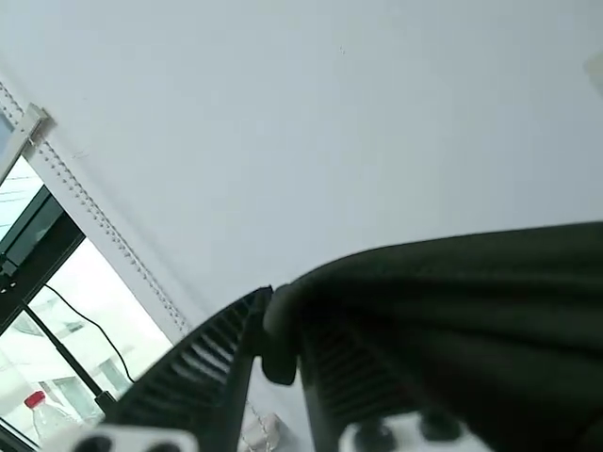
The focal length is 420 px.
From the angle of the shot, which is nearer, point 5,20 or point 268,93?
point 268,93

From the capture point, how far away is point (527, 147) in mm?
475

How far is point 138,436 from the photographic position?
7.1 centimetres

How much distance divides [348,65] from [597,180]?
30.7cm

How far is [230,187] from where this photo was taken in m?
0.58

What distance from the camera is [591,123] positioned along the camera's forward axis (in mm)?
459

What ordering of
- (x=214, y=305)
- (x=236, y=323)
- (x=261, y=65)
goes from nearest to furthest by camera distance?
(x=236, y=323) → (x=261, y=65) → (x=214, y=305)

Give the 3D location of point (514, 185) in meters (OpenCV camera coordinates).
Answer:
(0.242, -0.047, 0.480)

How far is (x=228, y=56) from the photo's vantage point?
554mm

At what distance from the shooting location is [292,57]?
0.53 metres

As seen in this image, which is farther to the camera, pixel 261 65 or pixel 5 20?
pixel 5 20

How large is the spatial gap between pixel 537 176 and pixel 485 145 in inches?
2.59

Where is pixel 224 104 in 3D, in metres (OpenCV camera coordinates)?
(-0.100, -0.162, 0.565)

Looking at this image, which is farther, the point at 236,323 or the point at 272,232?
the point at 272,232

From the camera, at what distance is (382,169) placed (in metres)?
0.51

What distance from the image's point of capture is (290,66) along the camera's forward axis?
53.4 cm

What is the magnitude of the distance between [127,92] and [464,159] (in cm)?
45.9

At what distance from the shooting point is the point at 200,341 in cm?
10.5

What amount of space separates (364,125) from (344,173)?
6.3 centimetres

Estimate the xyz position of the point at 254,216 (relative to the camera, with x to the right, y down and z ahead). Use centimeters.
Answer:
(-6.1, -1.5, 57.0)

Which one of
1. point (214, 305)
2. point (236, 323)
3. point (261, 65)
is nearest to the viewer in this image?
point (236, 323)

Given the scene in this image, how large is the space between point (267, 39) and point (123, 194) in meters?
0.30

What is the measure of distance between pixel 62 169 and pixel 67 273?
282mm
